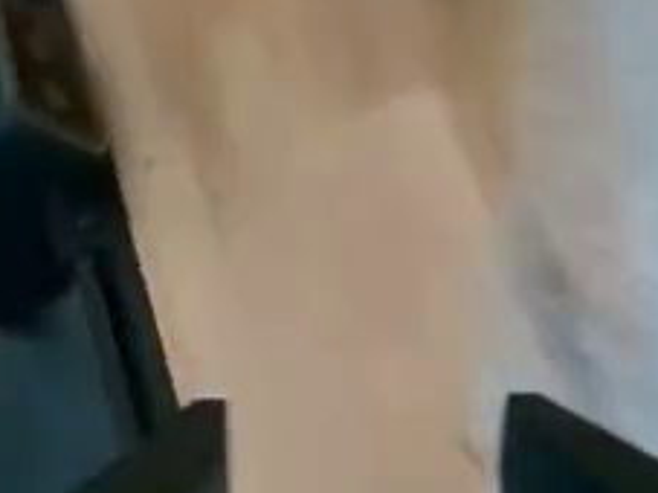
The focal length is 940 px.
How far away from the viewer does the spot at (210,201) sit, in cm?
26.7
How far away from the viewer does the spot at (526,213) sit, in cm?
24.0
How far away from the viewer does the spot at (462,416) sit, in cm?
23.2
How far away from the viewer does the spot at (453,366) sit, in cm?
23.5
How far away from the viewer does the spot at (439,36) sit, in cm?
25.9
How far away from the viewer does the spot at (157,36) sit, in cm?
28.5
